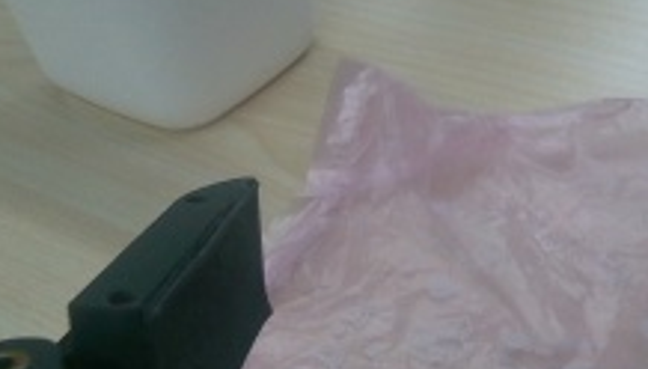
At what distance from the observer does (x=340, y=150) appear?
0.799 feet

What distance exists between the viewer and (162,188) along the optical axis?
25.9 centimetres

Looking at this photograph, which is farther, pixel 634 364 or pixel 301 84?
pixel 301 84

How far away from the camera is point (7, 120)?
30.7 cm

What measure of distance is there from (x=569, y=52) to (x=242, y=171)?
0.17m

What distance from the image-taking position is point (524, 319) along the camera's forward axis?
19.1 centimetres

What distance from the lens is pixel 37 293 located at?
228 mm

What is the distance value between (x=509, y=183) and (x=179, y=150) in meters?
0.14

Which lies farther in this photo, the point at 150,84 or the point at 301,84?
the point at 301,84

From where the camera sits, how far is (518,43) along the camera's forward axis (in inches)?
12.34

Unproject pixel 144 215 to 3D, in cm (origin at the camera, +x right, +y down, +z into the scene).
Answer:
(-6.4, 1.1, 25.0)

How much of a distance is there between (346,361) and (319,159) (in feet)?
0.27

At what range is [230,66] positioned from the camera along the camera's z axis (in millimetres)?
279

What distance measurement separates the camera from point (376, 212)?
0.766 feet

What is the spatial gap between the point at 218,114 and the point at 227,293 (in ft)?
0.68

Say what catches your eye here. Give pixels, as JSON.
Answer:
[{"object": "pink film", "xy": [512, 302]}]

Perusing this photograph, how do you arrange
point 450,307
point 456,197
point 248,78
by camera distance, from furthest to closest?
point 248,78
point 456,197
point 450,307

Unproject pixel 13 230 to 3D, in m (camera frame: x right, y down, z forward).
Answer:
(-0.110, 0.016, 0.252)
